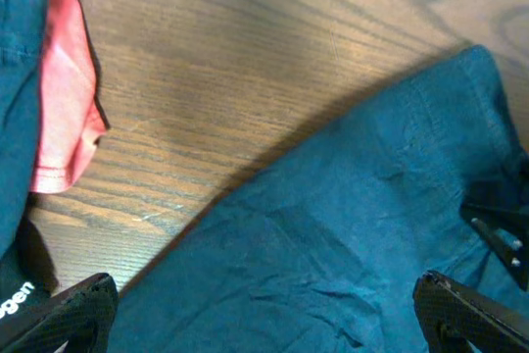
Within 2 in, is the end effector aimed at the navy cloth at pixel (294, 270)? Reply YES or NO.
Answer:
NO
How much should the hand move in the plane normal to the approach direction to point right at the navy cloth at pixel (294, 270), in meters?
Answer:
0.023 m right and 0.116 m down
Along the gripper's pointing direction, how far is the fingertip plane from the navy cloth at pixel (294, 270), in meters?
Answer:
0.136 m
